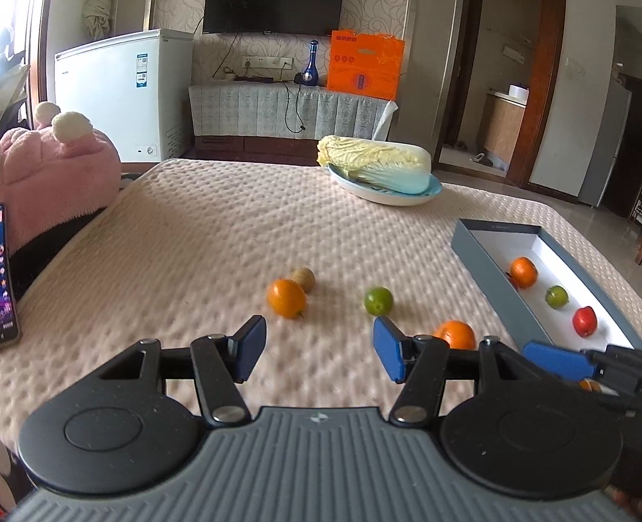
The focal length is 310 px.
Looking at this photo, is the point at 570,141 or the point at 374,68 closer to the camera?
the point at 374,68

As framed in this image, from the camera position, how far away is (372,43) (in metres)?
1.342

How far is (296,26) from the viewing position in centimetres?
156.2

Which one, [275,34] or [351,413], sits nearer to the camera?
[351,413]

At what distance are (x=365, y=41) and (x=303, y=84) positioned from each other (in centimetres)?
52.2

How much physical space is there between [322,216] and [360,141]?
166 mm

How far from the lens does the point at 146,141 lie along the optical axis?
4.753 feet

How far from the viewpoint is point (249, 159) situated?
1.785 m

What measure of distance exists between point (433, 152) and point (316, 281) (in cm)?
218.0

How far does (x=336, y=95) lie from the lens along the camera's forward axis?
1.544 m

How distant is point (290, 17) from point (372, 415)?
7.113 ft

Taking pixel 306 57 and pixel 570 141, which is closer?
pixel 306 57

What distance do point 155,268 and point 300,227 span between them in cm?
18.4

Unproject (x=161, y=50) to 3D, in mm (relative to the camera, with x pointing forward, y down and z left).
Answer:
(1169, -1099, 841)

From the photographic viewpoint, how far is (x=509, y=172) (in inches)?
96.54

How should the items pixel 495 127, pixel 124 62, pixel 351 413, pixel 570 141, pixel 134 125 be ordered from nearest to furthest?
1. pixel 351 413
2. pixel 124 62
3. pixel 134 125
4. pixel 570 141
5. pixel 495 127

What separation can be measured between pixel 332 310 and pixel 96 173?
0.341 meters

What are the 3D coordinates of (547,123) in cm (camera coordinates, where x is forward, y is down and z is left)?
(193.3, -117.5, -197.2)

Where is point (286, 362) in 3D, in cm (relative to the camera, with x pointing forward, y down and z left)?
(22.6, 7.8, 2.6)

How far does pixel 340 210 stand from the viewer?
44.3 centimetres

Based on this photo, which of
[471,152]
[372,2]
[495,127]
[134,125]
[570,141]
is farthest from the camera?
[471,152]

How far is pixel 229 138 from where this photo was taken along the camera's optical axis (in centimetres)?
169.7

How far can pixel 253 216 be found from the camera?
1.302ft
